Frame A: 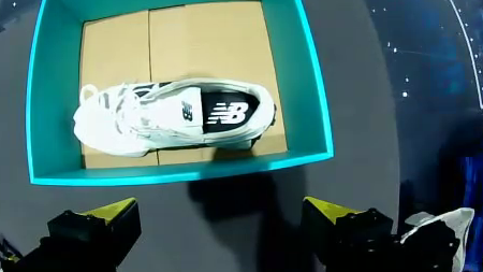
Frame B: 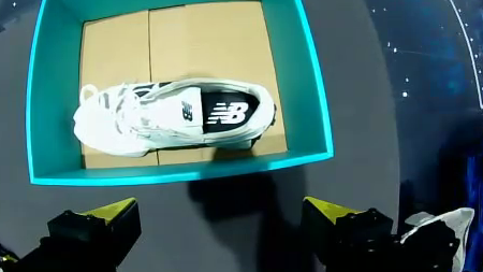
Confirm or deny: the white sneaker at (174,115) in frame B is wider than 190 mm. no
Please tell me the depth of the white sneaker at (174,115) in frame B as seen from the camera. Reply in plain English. Somewhere near 258 mm.
